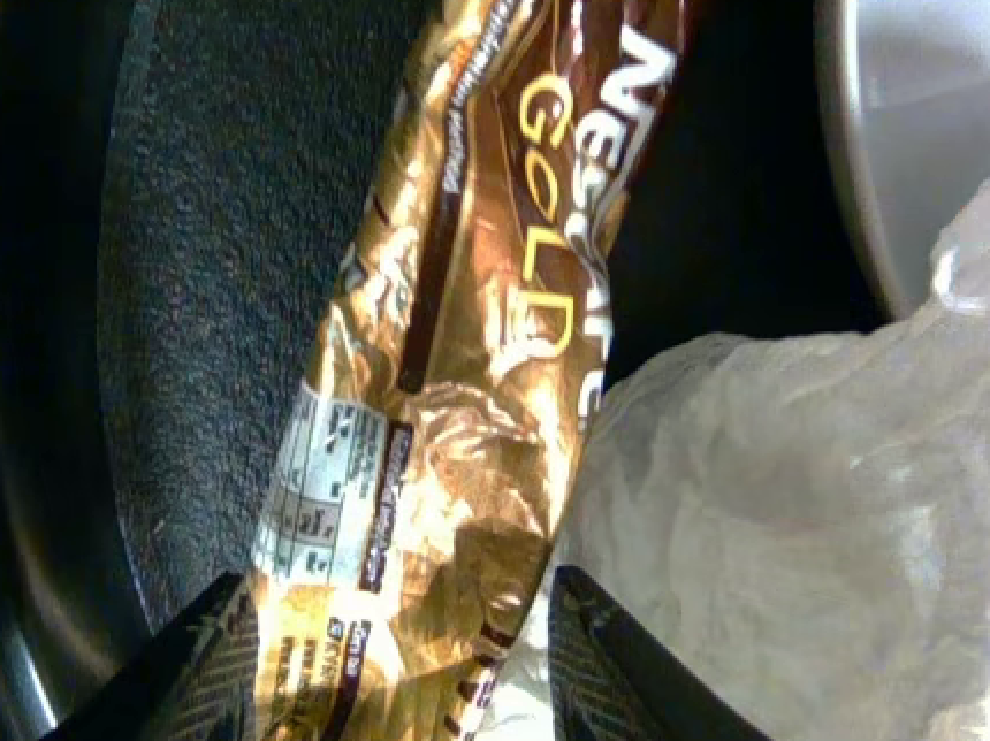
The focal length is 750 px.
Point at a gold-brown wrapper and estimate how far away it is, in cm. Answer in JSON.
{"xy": [450, 392], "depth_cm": 8.4}
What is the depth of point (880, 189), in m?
0.09
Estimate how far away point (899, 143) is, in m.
0.10
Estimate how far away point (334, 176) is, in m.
0.10
